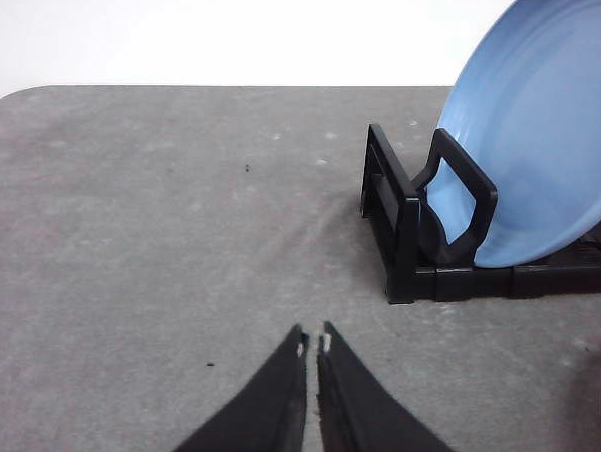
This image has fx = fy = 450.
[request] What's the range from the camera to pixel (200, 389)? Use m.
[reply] About 0.242 metres
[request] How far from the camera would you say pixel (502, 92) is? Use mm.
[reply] About 351 millimetres
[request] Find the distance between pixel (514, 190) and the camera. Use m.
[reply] About 0.313 metres
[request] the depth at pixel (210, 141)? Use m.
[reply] About 0.523 metres
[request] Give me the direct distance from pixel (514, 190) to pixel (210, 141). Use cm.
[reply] About 33.5 centimetres
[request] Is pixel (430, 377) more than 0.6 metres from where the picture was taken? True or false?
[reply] False
